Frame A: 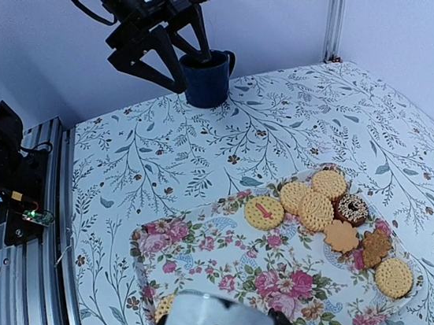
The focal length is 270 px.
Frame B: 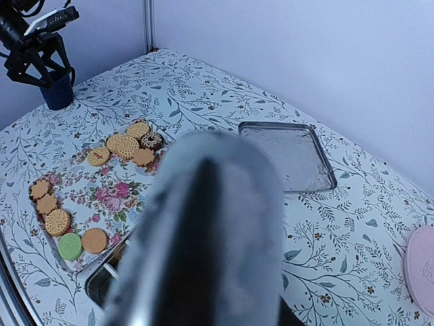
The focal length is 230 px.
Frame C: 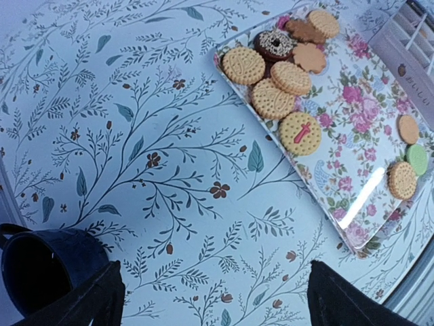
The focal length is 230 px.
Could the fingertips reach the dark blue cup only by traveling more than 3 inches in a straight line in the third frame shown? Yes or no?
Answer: yes
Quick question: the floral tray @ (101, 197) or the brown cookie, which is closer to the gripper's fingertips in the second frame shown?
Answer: the brown cookie
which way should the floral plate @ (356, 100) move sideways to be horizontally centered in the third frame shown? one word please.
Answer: left
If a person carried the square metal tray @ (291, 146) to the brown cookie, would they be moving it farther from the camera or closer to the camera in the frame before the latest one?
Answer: closer
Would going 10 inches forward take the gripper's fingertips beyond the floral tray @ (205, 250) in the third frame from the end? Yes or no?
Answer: yes
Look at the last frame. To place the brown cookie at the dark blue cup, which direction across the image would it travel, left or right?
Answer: left
